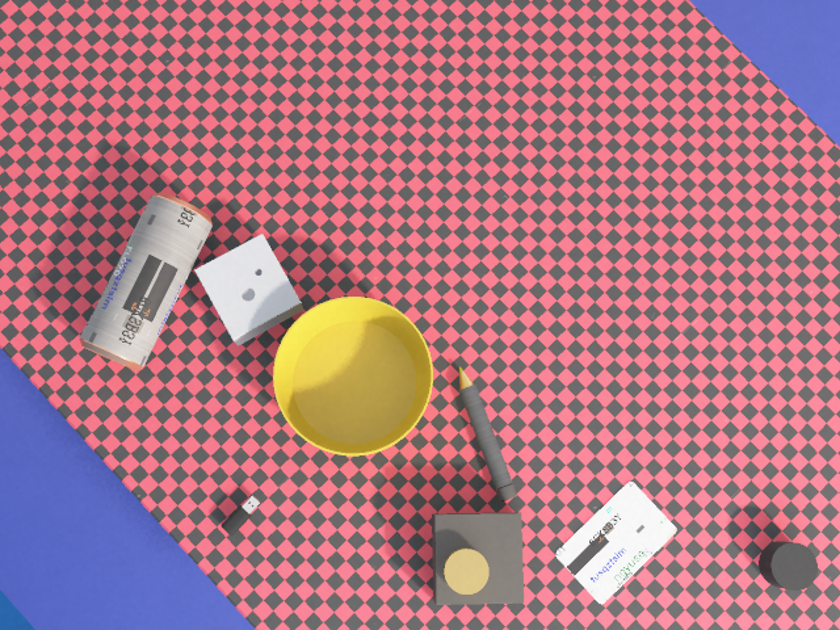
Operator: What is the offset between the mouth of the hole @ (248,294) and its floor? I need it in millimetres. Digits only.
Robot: 6
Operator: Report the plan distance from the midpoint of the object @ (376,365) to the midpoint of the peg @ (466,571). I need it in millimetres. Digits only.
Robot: 169
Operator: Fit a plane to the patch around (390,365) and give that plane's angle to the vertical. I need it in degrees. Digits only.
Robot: 90
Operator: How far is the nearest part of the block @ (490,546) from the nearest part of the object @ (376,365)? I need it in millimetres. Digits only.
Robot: 61
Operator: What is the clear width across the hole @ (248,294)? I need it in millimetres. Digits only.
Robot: 11
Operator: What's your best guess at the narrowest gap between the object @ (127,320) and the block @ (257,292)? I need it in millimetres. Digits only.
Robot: 5
